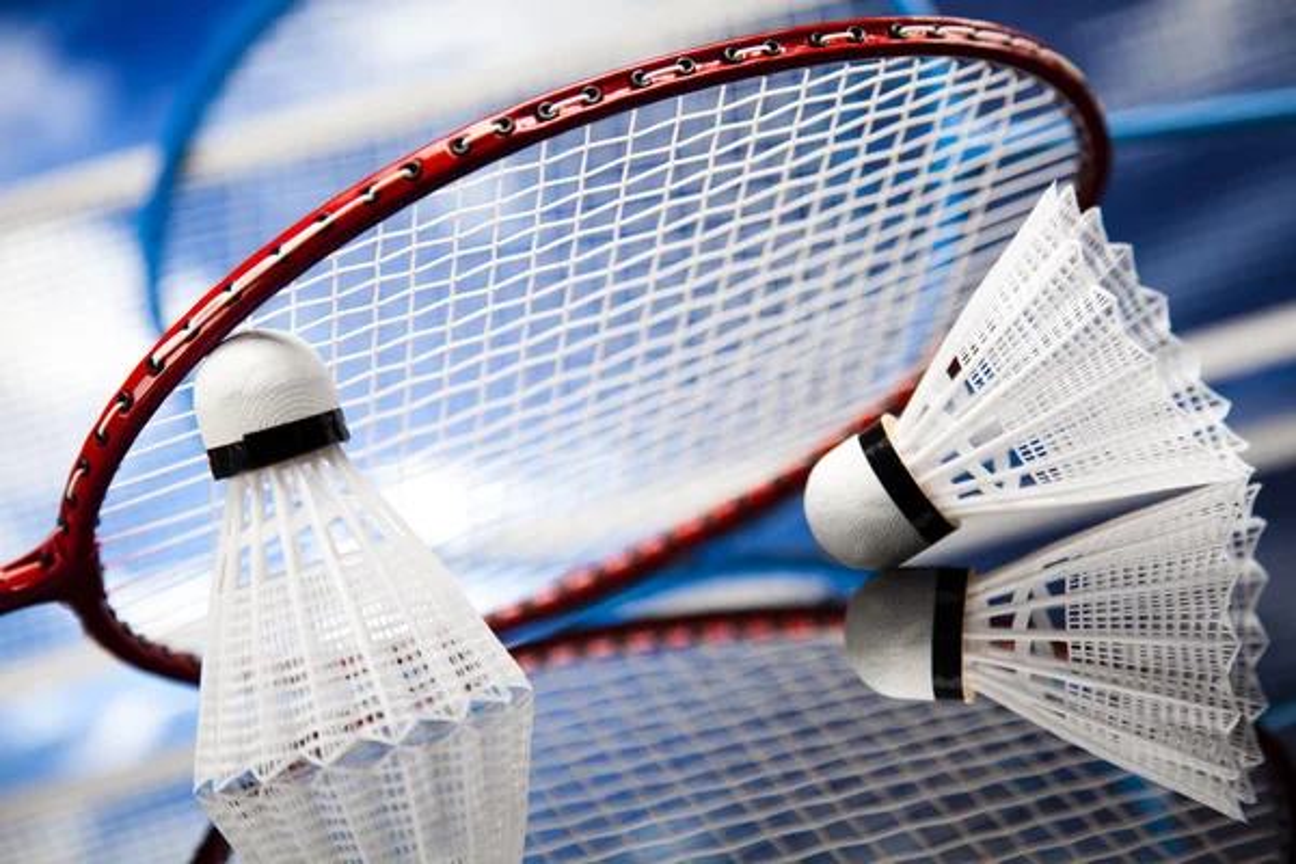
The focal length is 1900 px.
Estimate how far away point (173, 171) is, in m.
0.605
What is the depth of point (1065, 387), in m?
0.407
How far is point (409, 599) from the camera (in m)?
0.344
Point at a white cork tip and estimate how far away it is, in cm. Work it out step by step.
Pixel: (260, 387)
Opposite edges: (195, 407), (325, 366)
Size in pixels = √((325 - 195)² + (407 - 366)²) = 136 px
True size ≈ 2.4 cm
Depth = focal length × true size / size in pixels = 1900 × 2.4 / 136 = 33.5 cm
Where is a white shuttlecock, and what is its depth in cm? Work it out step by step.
Pixel: (1031, 405)
Opposite edges: (815, 534), (1169, 322)
Size in pixels = √((1169 - 815)² + (534 - 322)²) = 413 px
True size ≈ 9.0 cm
Depth = focal length × true size / size in pixels = 1900 × 9.0 / 413 = 41.4 cm
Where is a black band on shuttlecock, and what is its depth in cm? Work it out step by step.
Pixel: (279, 443)
Opposite edges: (212, 465), (344, 422)
Size in pixels = √((344 - 212)² + (465 - 422)²) = 139 px
True size ≈ 2.4 cm
Depth = focal length × true size / size in pixels = 1900 × 2.4 / 139 = 32.8 cm
